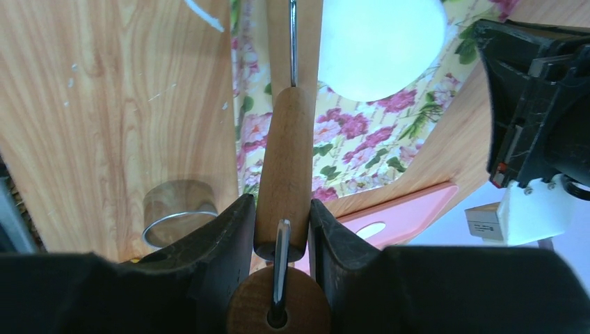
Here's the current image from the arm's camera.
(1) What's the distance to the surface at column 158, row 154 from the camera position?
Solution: It's roughly 0.238 meters from the lens.
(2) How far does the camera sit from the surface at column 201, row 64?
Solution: Looks like 0.190 meters.
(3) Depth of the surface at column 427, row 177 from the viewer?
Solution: It's about 0.468 meters away.
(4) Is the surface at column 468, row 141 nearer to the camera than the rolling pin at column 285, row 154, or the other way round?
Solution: It's the rolling pin at column 285, row 154.
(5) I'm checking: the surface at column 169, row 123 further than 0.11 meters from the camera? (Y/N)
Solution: Y.
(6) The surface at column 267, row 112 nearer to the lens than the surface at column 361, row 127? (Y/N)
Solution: Y.
